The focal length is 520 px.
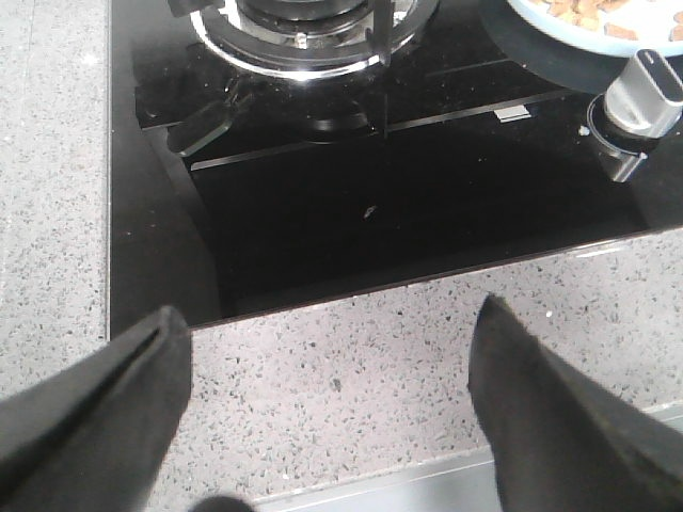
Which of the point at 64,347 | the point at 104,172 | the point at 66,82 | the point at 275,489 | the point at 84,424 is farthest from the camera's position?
the point at 66,82

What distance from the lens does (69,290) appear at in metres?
0.29

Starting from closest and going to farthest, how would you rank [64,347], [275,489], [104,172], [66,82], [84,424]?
[84,424], [275,489], [64,347], [104,172], [66,82]

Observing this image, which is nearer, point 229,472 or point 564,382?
point 564,382

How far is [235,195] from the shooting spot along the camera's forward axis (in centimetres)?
30.8

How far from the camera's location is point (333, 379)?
0.26 meters

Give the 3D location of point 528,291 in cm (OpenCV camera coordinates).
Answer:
(9.8, 3.1, 27.5)

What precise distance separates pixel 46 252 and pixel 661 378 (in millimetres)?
328

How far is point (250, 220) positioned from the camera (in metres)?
0.30

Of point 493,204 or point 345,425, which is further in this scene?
point 493,204

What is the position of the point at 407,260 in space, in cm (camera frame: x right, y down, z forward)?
(3.5, 1.5, 28.2)

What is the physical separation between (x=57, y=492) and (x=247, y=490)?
18.8cm

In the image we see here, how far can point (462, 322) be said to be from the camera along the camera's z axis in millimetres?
268

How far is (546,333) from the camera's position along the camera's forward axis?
26.3 centimetres

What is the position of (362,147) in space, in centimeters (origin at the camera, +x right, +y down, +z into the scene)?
(1.2, -5.2, 32.0)

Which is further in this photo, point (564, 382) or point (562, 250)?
point (562, 250)

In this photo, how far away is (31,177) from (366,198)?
208 mm

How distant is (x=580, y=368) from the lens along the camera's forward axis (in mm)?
254

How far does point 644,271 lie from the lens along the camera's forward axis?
277mm

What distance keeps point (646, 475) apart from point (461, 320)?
0.21m

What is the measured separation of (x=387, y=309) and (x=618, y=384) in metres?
0.11

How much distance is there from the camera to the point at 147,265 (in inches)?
11.36

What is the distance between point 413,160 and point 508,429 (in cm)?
23.2
